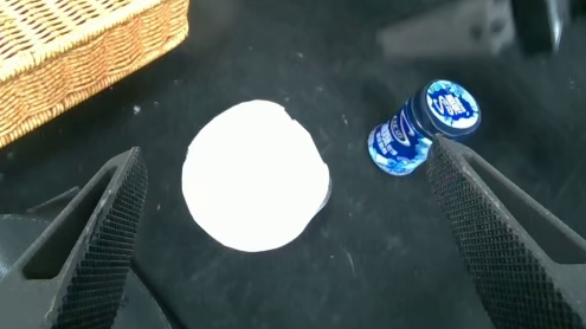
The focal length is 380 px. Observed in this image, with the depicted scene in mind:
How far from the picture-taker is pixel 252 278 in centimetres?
26.1

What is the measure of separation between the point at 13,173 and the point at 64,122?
0.048 meters

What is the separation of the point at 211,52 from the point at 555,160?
14.25 inches

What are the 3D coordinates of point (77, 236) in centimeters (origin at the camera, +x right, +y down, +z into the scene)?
(-4.8, 1.6, 8.0)

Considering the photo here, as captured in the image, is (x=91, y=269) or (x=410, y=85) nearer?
(x=91, y=269)

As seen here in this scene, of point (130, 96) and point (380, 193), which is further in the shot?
point (380, 193)

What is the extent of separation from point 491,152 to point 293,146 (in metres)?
0.221

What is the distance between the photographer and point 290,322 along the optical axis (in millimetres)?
258

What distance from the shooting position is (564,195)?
1.309ft

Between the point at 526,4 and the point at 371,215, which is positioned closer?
the point at 526,4

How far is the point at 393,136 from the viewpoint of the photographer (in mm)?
311

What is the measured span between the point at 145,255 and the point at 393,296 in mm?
183

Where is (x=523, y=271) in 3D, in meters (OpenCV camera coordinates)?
(0.048, 0.023, 0.085)

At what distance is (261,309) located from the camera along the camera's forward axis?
0.833 ft

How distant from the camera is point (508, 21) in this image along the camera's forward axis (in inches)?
8.25

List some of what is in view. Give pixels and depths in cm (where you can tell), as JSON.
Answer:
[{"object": "bottle", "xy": [427, 128]}, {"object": "bowl", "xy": [256, 174], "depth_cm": 26.7}]

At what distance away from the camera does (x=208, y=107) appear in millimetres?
301

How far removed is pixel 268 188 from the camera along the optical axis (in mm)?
269
